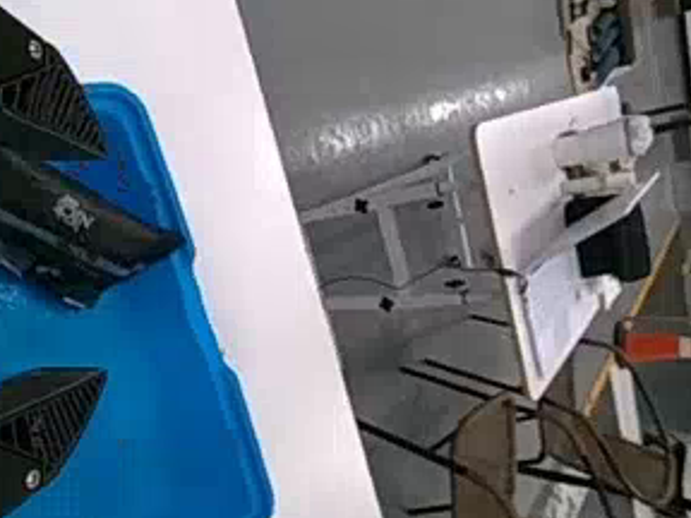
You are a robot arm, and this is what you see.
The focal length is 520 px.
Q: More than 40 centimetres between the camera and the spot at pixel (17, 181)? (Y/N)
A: N
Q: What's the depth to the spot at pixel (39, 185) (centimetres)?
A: 25.8 centimetres
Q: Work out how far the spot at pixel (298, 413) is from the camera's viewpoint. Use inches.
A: 20.1 inches
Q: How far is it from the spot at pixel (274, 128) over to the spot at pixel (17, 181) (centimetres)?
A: 143.0 centimetres
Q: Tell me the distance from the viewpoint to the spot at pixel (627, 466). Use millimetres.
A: 2016 millimetres
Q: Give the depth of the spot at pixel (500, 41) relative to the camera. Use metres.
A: 3.112 metres
